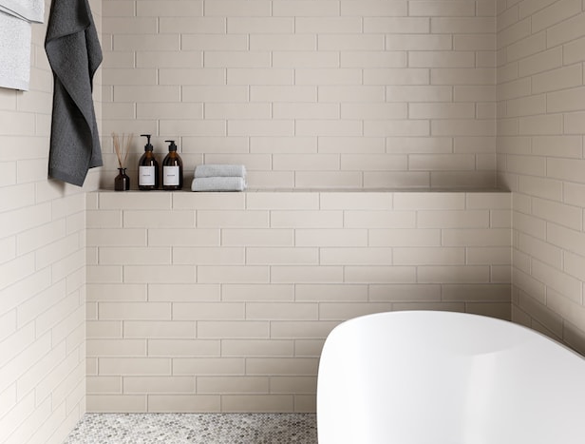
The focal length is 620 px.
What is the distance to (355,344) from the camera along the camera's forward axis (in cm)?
270

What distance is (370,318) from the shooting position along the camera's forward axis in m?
2.77

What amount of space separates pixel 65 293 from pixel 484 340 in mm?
1940

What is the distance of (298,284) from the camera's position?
3.23 m

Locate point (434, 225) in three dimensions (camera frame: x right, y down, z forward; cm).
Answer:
(74, 2, 321)

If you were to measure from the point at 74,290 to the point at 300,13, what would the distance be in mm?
1882

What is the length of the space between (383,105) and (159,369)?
6.13 feet

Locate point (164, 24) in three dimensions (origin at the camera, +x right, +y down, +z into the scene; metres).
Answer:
(-0.70, -1.08, 3.37)

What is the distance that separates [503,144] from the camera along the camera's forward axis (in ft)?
10.9

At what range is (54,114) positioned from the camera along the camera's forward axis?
2742 mm

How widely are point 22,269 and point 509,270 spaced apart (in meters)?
2.35

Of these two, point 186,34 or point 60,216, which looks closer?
point 60,216

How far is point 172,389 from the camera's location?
10.7 ft

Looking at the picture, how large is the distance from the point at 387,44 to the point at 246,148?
3.17 ft

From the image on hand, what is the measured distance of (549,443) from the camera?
2.15 m

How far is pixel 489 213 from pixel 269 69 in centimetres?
141

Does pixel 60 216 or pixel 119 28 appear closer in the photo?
pixel 60 216

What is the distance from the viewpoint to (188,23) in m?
3.37

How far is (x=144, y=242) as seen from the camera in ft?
10.5

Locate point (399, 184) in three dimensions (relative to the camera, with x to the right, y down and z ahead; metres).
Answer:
(0.60, -0.21, 3.43)
